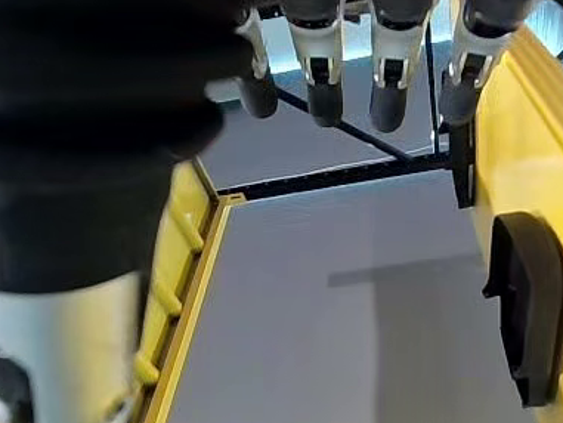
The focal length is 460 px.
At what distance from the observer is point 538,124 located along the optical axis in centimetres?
50.6

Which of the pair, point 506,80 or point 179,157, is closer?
point 179,157

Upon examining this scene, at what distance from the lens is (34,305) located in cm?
7.5

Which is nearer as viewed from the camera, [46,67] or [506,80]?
[46,67]

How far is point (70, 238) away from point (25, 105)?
0.020 meters

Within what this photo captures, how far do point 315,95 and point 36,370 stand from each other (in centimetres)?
14.9

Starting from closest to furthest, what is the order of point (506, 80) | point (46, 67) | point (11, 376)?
point (46, 67) → point (11, 376) → point (506, 80)

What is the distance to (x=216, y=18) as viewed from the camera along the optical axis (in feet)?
0.226

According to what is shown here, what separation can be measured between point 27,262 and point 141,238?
1.6cm

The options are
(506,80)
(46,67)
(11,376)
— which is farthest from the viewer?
(506,80)

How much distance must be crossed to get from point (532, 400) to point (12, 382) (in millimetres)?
618

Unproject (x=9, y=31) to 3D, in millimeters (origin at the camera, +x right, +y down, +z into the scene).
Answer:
(-31, -21, 58)

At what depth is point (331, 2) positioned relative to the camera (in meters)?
0.151

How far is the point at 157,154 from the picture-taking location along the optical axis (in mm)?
72

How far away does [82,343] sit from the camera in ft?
0.261

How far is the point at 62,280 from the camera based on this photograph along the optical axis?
7.4 centimetres

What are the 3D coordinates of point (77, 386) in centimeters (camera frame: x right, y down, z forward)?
(-3.4, 3.0, 8.2)

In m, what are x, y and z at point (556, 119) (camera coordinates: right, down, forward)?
(0.292, -0.098, 0.464)

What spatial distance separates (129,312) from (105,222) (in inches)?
0.75

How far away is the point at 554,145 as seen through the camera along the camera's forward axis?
46.5 centimetres

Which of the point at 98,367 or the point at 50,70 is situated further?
the point at 98,367

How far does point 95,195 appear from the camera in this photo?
0.231 feet
